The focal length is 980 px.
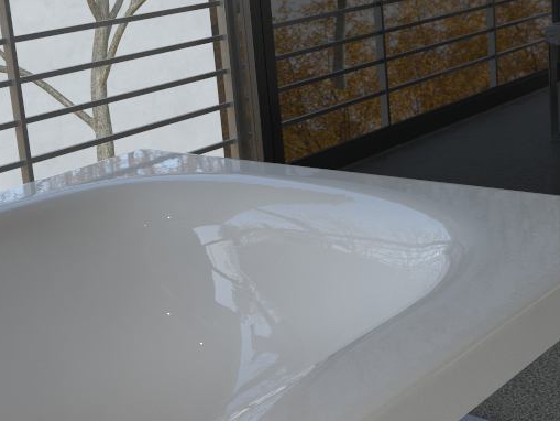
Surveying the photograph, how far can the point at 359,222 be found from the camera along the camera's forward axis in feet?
6.31

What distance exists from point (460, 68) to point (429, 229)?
62.1 inches

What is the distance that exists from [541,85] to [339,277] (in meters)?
1.42

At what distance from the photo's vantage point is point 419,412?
3.85ft

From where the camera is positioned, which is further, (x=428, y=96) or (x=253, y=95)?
(x=253, y=95)

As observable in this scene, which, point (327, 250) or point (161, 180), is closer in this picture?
point (327, 250)

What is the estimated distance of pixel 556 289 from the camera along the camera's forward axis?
142cm

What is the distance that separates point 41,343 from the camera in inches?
80.3

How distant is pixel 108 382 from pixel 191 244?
0.34 meters

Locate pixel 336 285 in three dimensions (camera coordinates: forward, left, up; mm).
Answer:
(1952, -108, -146)

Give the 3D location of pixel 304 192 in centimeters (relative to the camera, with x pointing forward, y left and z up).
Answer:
(205, -5, 4)

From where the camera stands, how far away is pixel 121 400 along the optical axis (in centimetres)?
206

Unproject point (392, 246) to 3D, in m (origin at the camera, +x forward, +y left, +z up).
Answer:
(1.83, -0.20, -0.06)

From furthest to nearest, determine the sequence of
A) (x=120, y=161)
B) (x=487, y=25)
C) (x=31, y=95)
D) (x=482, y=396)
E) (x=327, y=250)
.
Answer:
1. (x=31, y=95)
2. (x=487, y=25)
3. (x=120, y=161)
4. (x=327, y=250)
5. (x=482, y=396)

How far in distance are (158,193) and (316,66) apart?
1.55 metres

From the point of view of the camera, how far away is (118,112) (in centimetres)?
500

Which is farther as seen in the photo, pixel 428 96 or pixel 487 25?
pixel 428 96

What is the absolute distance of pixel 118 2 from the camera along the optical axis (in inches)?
718

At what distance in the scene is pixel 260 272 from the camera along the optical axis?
6.84 ft

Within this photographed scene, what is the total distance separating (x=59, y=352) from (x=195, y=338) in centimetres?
29

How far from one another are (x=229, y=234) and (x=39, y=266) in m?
0.42

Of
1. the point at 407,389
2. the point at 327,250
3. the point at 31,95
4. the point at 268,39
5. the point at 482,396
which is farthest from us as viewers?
the point at 31,95

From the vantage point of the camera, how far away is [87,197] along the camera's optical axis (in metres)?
2.18
